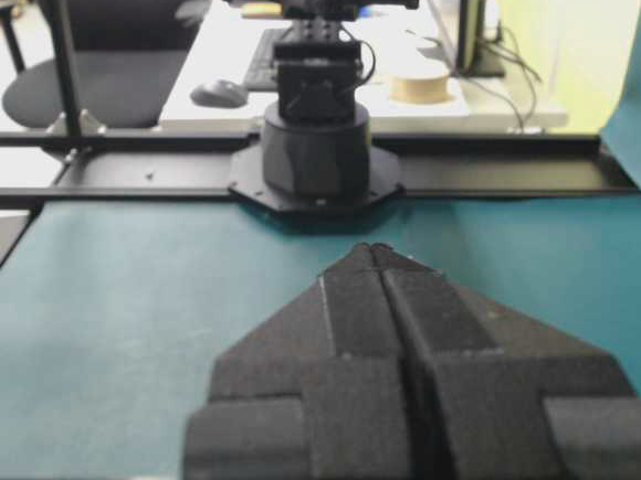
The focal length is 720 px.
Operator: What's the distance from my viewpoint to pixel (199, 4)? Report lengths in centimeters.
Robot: 192.0 centimeters
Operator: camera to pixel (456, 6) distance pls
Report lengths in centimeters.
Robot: 114.7 centimeters
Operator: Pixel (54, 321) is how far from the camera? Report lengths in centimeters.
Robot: 59.4 centimeters
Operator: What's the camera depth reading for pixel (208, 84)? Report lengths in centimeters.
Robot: 104.3 centimeters
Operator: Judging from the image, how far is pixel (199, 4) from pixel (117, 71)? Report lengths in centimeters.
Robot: 28.4 centimeters
